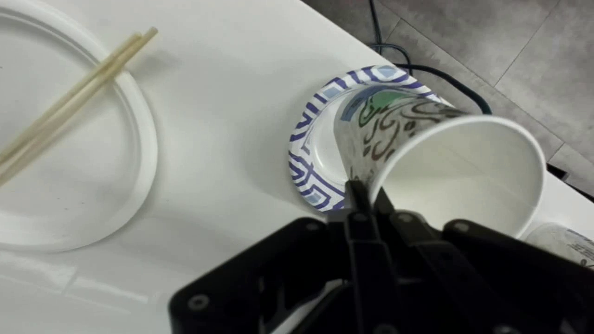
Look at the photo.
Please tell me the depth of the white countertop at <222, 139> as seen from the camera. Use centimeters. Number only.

32.1

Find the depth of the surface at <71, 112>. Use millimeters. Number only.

288

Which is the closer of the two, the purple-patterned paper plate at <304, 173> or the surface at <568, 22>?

purple-patterned paper plate at <304, 173>

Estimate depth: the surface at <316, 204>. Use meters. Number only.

0.322

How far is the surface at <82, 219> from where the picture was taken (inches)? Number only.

12.7

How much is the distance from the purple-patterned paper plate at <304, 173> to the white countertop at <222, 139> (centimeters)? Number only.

8.4

